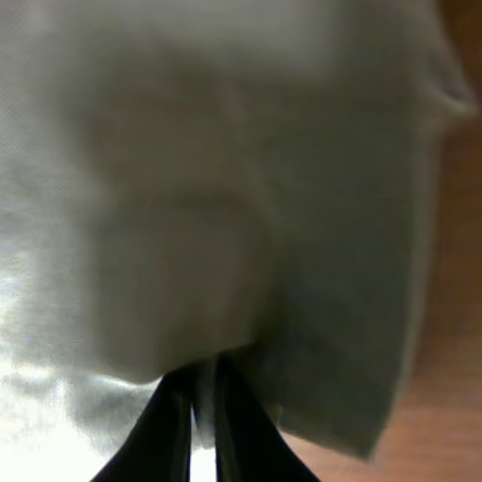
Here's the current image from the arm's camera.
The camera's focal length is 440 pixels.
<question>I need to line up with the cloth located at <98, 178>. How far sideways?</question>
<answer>left 1.9 cm</answer>
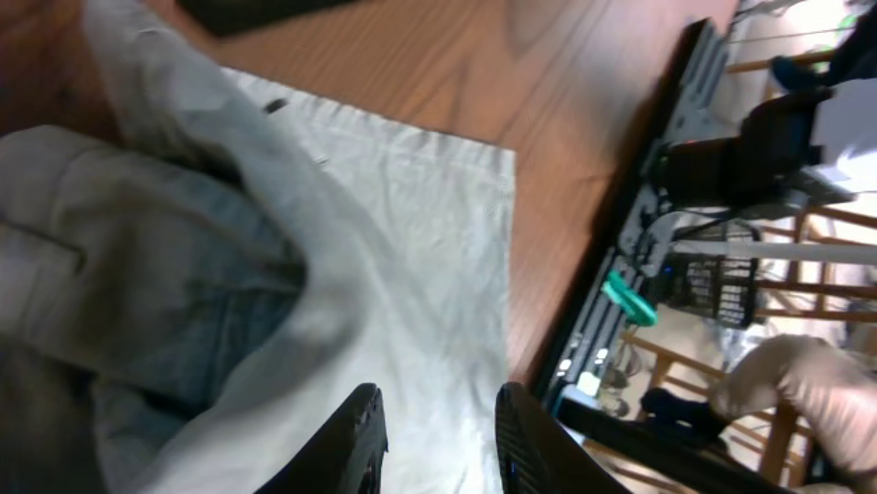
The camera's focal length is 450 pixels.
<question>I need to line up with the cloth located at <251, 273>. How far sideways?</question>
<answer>left 10.2 cm</answer>
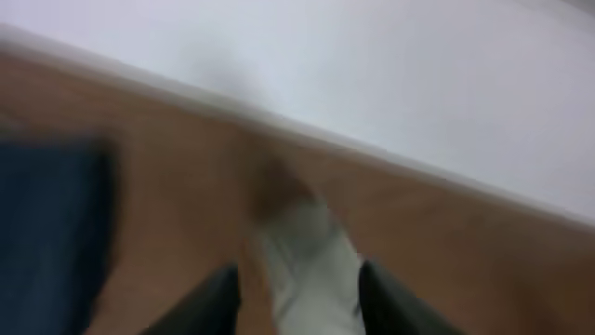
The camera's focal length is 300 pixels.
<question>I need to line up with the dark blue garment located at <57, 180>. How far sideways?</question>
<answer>left 32.7 cm</answer>
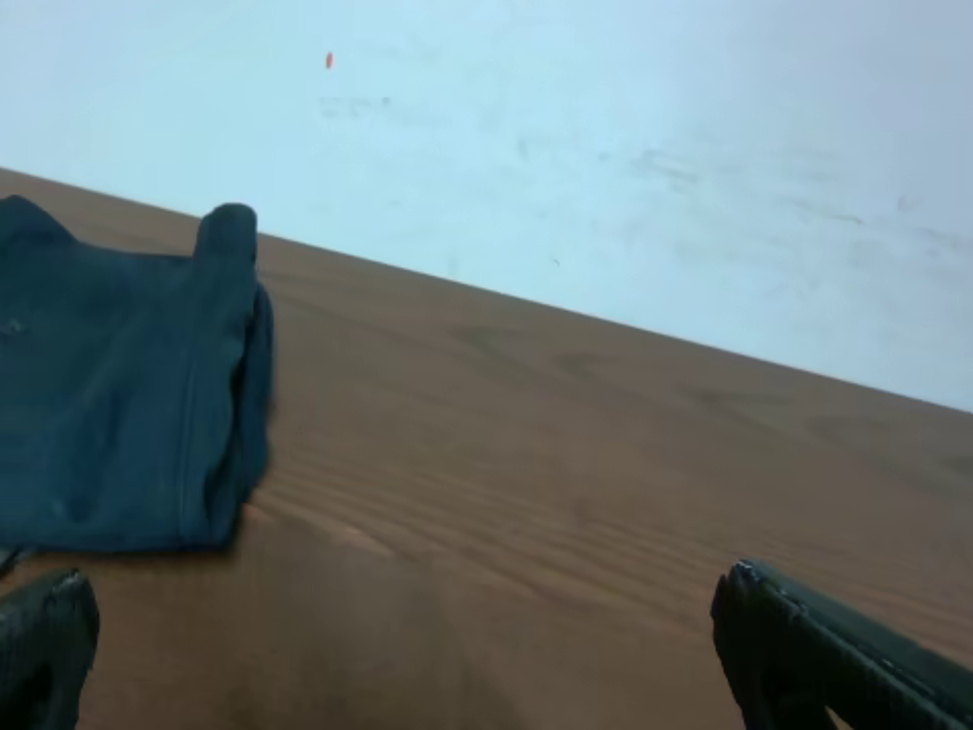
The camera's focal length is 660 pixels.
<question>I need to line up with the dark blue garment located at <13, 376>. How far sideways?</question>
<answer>left 19.1 cm</answer>
